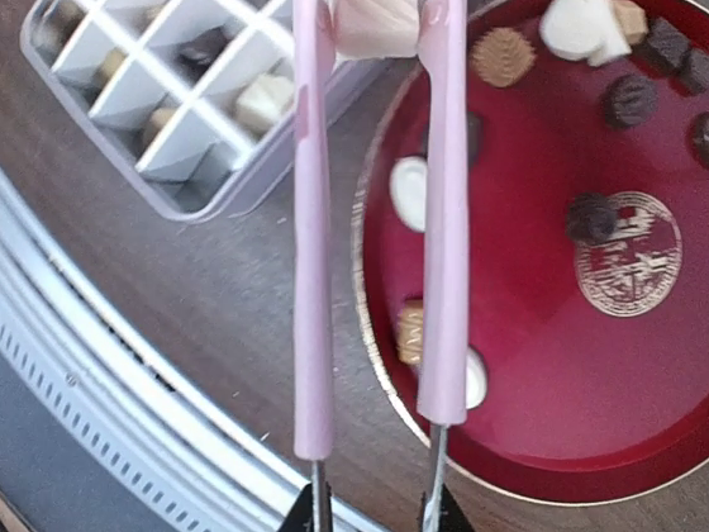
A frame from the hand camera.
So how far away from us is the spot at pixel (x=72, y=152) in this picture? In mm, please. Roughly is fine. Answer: The depth is 242 mm.
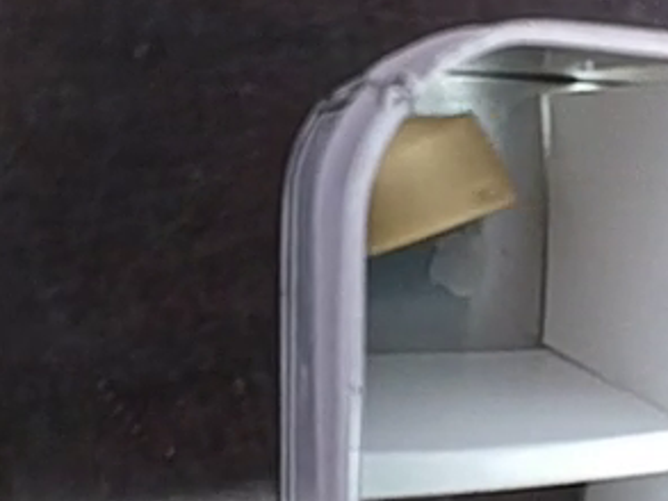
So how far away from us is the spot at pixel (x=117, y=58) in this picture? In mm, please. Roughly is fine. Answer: The depth is 114 mm.
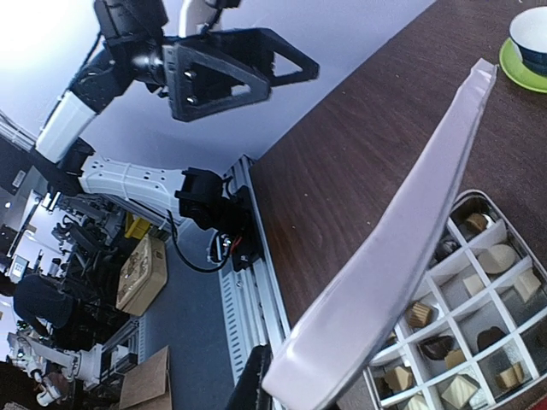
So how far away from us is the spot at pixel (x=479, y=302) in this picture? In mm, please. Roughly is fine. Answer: The depth is 198 mm.
